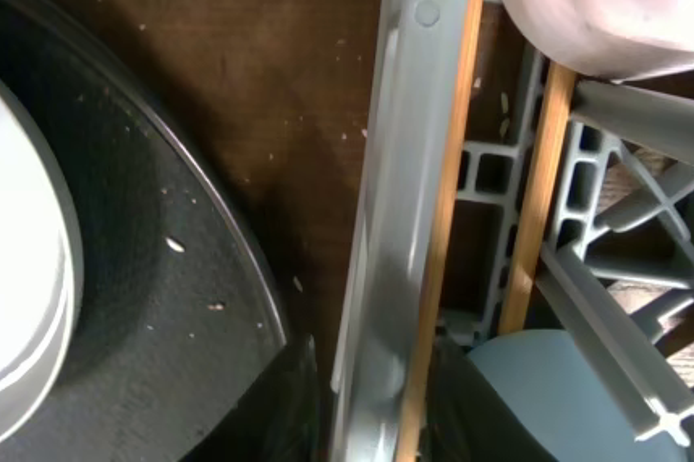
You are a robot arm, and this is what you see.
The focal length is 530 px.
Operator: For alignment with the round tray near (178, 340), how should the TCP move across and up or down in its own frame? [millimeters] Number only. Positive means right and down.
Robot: (-72, 73)
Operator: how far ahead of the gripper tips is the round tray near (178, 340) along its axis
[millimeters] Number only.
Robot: 84
